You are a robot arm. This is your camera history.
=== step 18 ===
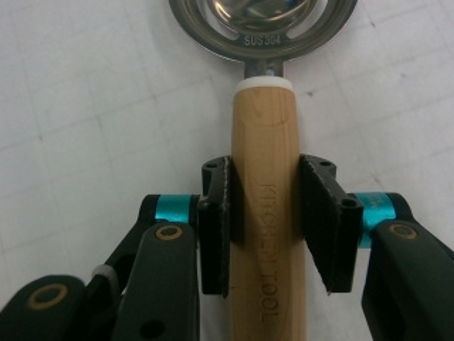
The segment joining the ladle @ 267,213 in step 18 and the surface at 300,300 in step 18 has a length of 2.5 cm.
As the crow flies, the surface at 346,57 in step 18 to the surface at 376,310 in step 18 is 9.5 cm.
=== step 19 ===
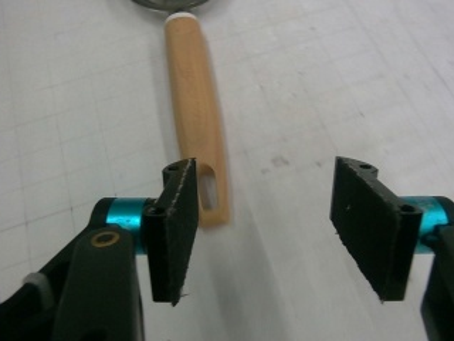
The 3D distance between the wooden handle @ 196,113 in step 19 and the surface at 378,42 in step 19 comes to 12.6 cm.
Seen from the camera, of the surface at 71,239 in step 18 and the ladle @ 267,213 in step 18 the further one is the surface at 71,239 in step 18.
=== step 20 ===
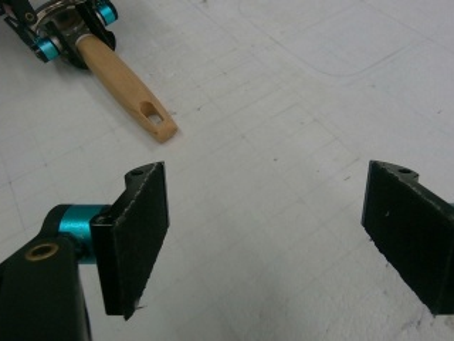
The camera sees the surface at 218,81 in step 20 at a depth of 23.6 cm.
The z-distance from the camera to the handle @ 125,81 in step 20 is 21.8 cm.
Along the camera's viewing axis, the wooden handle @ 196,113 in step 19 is 15.8 cm out.
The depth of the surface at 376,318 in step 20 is 14.2 cm.
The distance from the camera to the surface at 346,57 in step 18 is 12.1 cm.
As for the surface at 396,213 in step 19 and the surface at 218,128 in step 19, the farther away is the surface at 218,128 in step 19.
